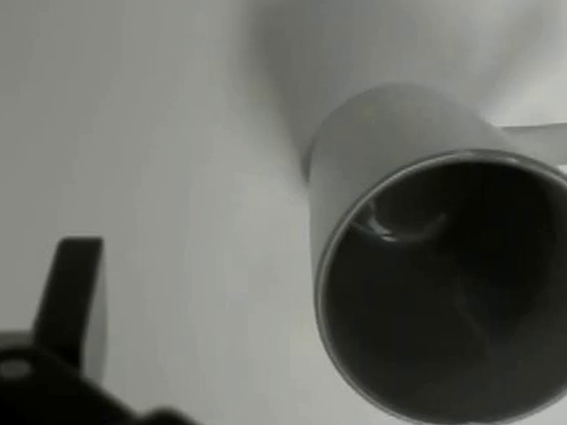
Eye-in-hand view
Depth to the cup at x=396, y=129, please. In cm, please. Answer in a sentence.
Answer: In camera coordinates, the cup at x=396, y=129 has a depth of 30.7 cm.
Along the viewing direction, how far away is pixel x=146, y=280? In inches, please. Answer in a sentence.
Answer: Along the camera's viewing axis, pixel x=146, y=280 is 16.2 in out.
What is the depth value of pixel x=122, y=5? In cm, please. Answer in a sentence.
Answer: In camera coordinates, pixel x=122, y=5 has a depth of 37.0 cm.
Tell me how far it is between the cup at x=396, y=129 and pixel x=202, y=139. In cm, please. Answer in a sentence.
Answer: The distance separating the cup at x=396, y=129 and pixel x=202, y=139 is roughly 10.8 cm.
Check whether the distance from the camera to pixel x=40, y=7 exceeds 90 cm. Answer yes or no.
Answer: No
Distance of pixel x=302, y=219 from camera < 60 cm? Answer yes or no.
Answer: Yes
